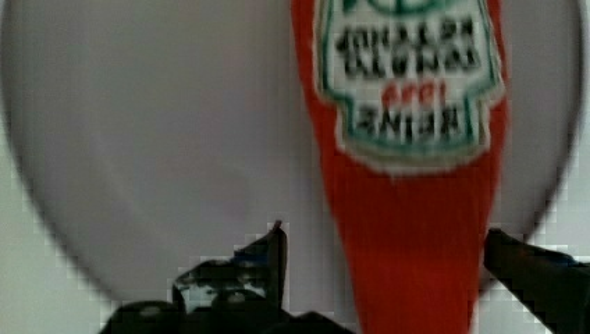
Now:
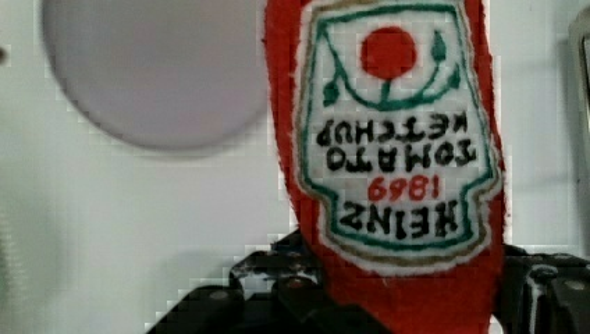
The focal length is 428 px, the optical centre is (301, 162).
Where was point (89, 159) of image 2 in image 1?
out of view
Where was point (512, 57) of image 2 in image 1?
out of view
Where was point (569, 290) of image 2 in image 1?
on the gripper
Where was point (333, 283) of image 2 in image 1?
moved
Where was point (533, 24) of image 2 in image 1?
out of view
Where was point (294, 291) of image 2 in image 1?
on the gripper
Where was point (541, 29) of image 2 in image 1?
out of view
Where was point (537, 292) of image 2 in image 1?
on the gripper
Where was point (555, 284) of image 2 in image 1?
on the gripper
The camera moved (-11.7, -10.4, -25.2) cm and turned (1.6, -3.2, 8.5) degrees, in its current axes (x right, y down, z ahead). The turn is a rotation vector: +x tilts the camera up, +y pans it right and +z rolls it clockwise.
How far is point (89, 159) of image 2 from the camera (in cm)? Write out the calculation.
Match in image 1: out of view, so can't triangulate
Depth by eye ≈ 43.0 cm
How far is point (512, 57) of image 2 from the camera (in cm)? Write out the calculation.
Match in image 1: out of view, so can't triangulate
Depth by eye ≈ 43.3 cm
